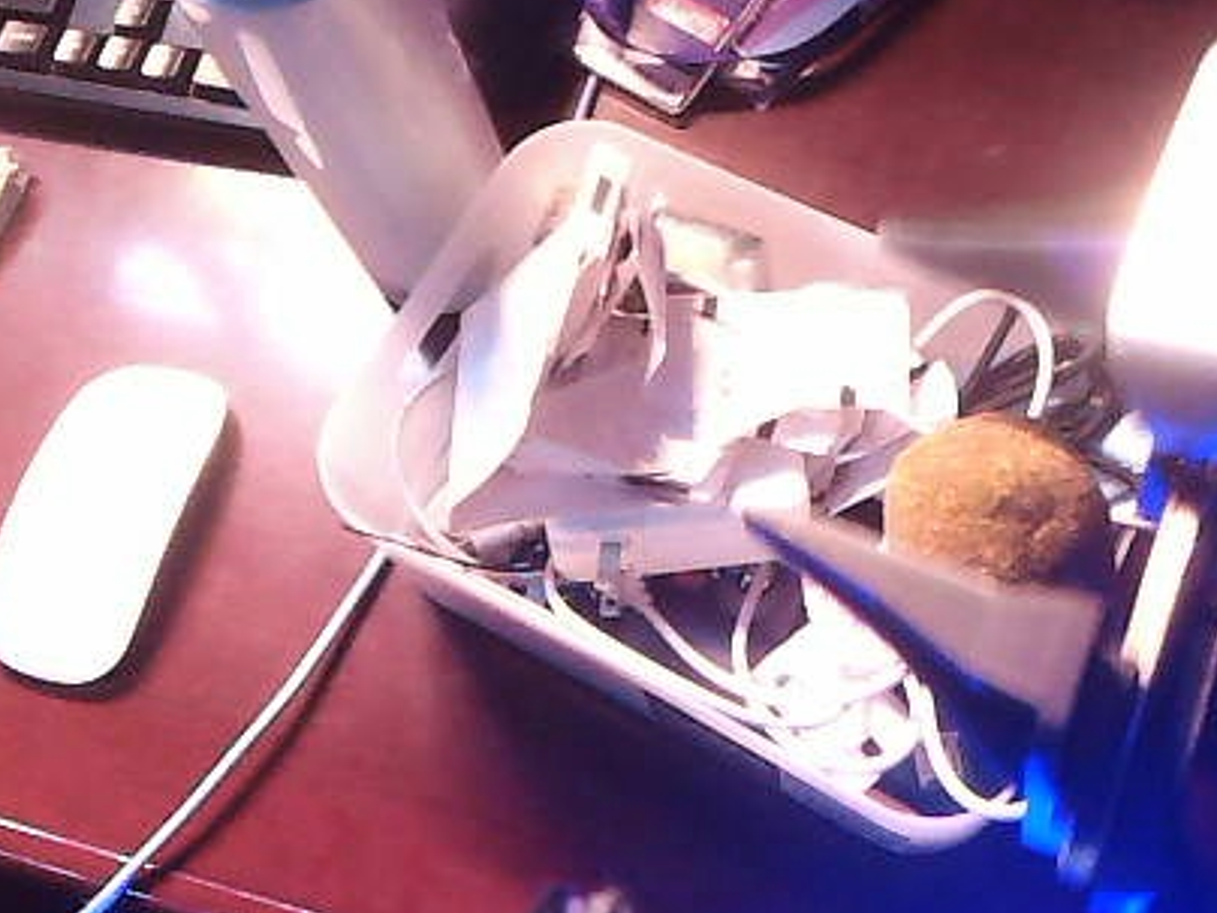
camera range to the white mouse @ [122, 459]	19.2 inches
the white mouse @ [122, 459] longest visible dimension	4.5 inches
